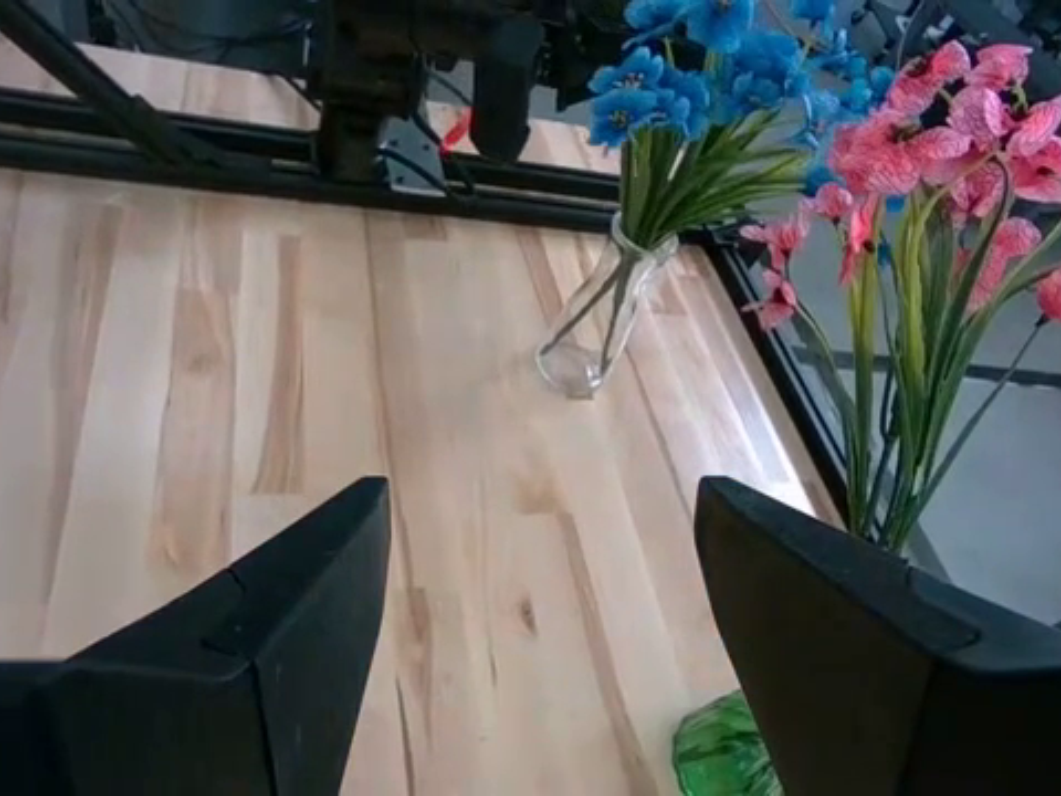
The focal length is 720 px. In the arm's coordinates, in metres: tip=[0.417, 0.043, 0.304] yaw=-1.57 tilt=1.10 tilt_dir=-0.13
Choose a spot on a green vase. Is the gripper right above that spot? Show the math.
Green vase: at (721, 752)
Going straight down, the gripper lands: below the image
Offset right in the image ≈ 0.191 m
Offset up in the image ≈ 0.050 m
Image right, in the arm's axes = (cos(yaw), sin(yaw)) = (cos(-1.57), sin(-1.57)) = (0.001, -1.000)
Image up, in the arm's axes = (-sin(yaw), cos(yaw)) = (1.000, 0.001)
Move = offset right · image right + offset up · image up = 0.191 · (0.001, -1.000) + 0.050 · (1.000, 0.001) = (0.050, -0.191) m
Goal = tip + move = (0.417, 0.043) + (0.050, -0.191) = (0.467, -0.148) m
Length of the move = √(0.050² + (-0.191)²) = 0.197 m
Lined up (within 0.02 m)? 0.197 ≥ 0.02, so no
